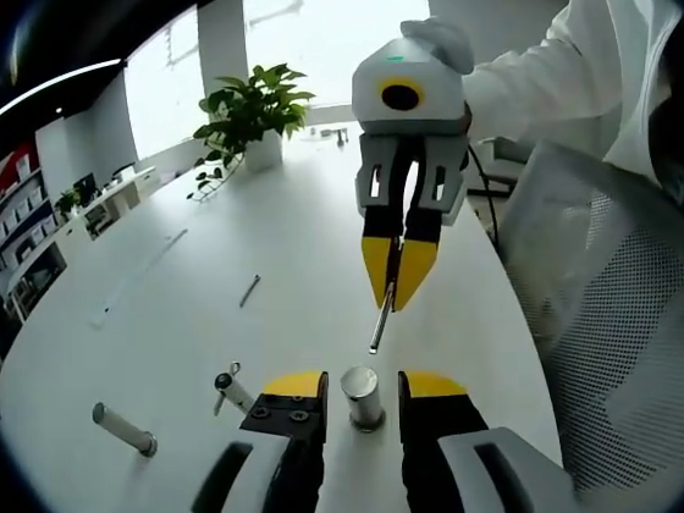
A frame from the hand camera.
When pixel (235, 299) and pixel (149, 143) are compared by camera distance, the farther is pixel (149, 143).
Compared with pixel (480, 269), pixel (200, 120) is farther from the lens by 224.8 cm.
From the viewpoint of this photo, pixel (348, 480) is 12.3 cm away.
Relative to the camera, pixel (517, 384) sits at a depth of 15.5 cm.
